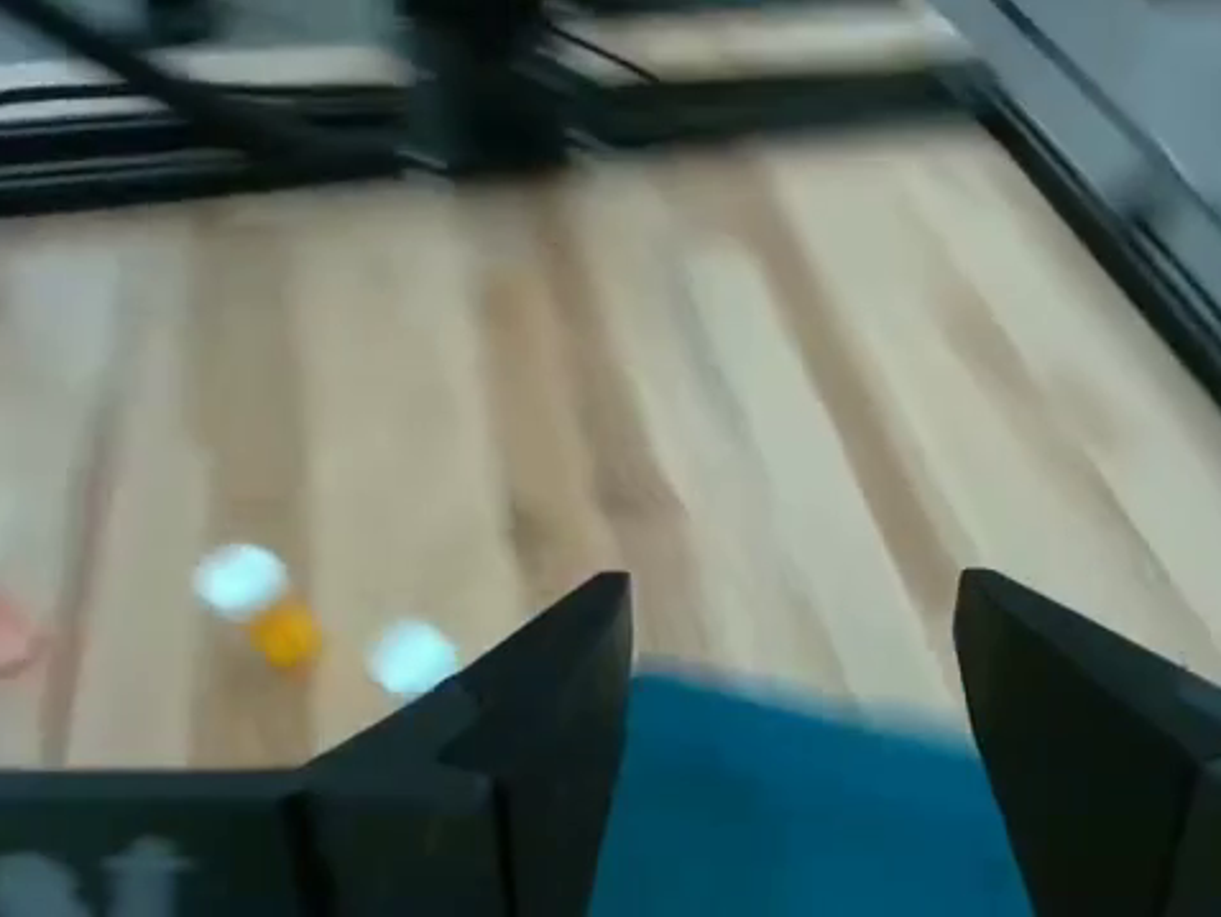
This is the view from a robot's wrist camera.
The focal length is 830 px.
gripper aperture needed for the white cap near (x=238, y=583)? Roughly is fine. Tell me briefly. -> Roughly 3 centimeters.
